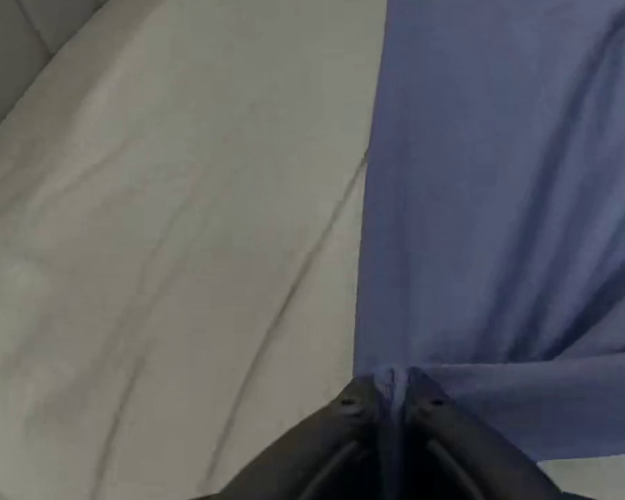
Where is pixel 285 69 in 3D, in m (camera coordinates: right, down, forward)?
(-0.023, -0.127, 0.260)

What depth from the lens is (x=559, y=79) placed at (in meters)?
0.179

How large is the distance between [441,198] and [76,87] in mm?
412

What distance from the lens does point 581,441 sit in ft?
0.351

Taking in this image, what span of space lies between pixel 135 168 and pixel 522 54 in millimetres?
267

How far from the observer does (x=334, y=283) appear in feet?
0.557

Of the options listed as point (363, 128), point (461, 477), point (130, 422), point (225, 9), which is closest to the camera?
point (461, 477)

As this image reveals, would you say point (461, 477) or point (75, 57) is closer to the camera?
point (461, 477)

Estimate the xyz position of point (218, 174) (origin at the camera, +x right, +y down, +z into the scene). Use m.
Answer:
(-0.057, -0.043, 0.225)

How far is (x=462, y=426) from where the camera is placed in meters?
0.077

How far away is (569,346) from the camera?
0.121m

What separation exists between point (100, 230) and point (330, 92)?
0.172m

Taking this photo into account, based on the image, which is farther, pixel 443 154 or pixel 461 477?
pixel 443 154

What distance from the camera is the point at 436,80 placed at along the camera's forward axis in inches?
8.16

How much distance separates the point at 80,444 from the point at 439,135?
0.246m

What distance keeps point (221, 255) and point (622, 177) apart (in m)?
0.201

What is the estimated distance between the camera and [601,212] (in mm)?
138

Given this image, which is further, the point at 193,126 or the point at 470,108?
the point at 193,126

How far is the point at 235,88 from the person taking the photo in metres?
0.266

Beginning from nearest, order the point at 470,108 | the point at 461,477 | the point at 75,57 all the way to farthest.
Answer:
the point at 461,477
the point at 470,108
the point at 75,57

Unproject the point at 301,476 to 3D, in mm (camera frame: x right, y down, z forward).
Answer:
(-4, 43, 68)

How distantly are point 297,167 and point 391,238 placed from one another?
0.071 meters

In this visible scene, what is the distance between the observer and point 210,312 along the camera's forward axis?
7.11 inches
